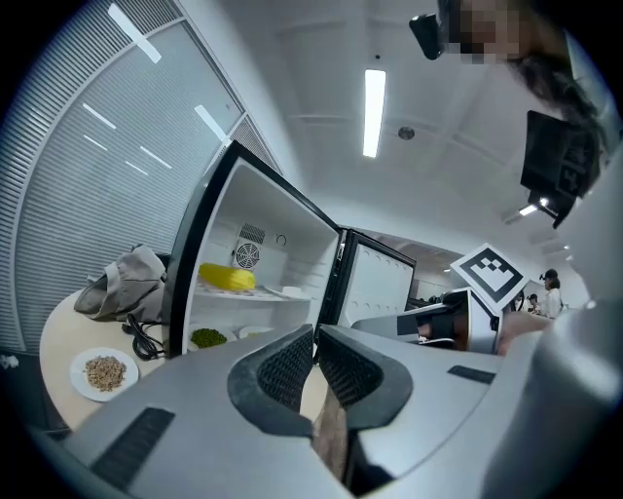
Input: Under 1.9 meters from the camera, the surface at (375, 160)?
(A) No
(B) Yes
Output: A
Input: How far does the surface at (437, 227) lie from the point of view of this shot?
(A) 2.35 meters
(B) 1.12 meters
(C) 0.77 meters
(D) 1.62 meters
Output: A
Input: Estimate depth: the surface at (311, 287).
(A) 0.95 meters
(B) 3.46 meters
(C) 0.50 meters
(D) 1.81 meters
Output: C
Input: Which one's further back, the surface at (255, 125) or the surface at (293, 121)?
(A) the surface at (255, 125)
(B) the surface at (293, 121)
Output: B
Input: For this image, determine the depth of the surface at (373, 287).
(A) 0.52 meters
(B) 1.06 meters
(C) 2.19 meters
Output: A
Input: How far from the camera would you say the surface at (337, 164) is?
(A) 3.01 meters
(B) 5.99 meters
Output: A
